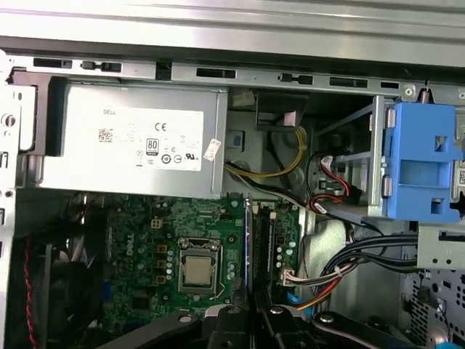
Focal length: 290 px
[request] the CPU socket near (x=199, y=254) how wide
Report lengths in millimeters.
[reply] Probably around 47 mm.
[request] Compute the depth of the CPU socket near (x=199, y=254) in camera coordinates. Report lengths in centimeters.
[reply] Roughly 34.2 cm from the viewpoint.
